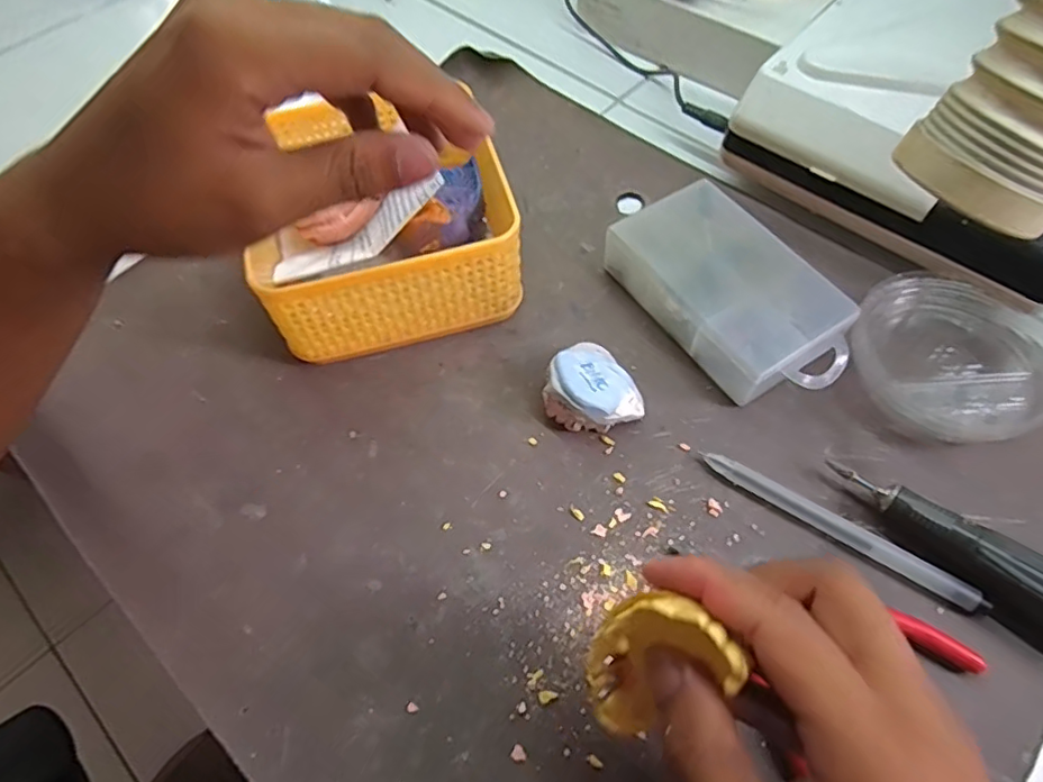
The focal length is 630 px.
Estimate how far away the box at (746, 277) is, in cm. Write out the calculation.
Opposite edges: (646, 206), (826, 386)
Physical size parallel to the image plane ≈ 13.6 cm
Apparent size = √((826 − 646)² + (386 − 206)²) = 255 px
Distance from the camera = focal length × physical size / apparent size = 630 × 13.6 / 255 = 33.6 cm
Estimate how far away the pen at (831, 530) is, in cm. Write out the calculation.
Opposite edges: (699, 453), (984, 608)
Physical size parallel to the image plane ≈ 14.6 cm
Apparent size = √((984 − 699)² + (608 − 453)²) = 324 px
Distance from the camera = focal length × physical size / apparent size = 630 × 14.6 / 324 = 28.4 cm
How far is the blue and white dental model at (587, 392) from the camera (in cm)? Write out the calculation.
Opposite edges: (542, 395), (641, 395)
Physical size parallel to the image plane ≈ 4.9 cm
Apparent size = 641 − 542 = 99 px
Distance from the camera = focal length × physical size / apparent size = 630 × 4.9 / 99 = 31.2 cm
